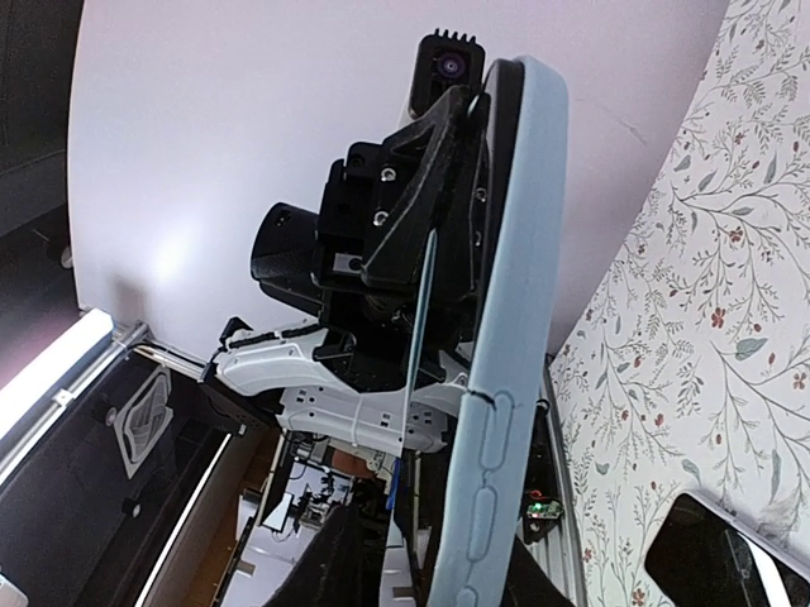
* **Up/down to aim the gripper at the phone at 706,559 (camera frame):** down
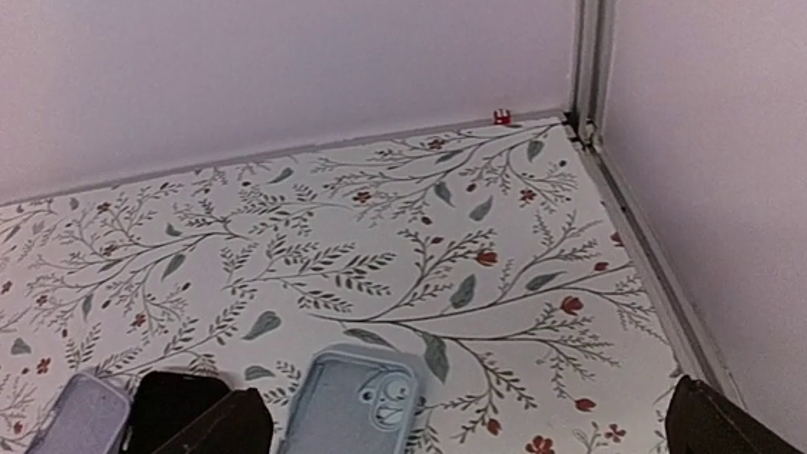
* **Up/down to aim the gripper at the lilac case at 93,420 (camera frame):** down
